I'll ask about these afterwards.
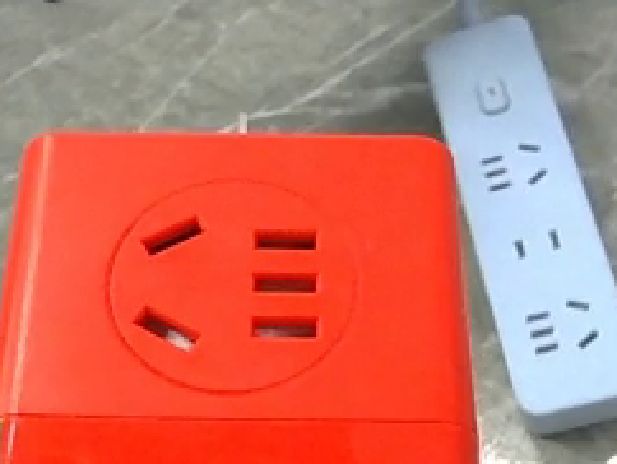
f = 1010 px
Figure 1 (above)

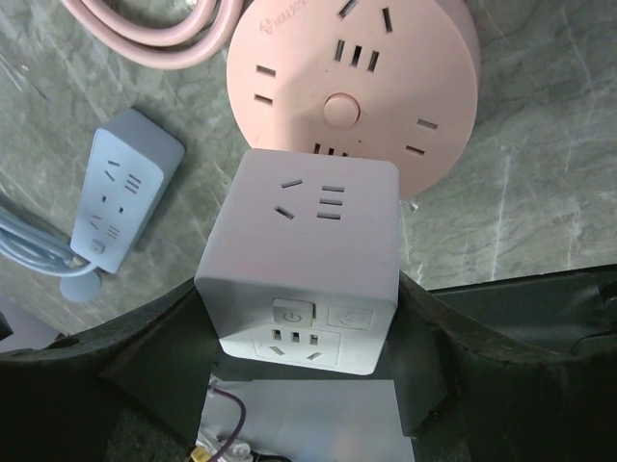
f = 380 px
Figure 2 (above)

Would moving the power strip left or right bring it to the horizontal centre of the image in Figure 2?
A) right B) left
A)
